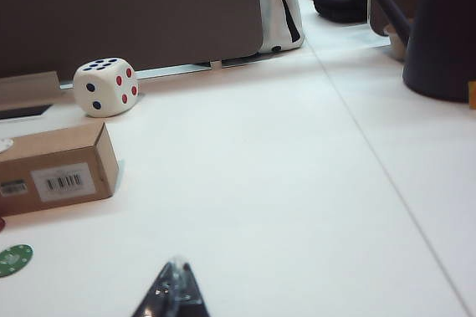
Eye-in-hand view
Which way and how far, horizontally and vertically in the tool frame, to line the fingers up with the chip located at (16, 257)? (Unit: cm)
Shift 17.9 centimetres left and 21.9 centimetres down.
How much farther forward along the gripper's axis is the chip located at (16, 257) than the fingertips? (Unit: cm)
17.1 centimetres more.
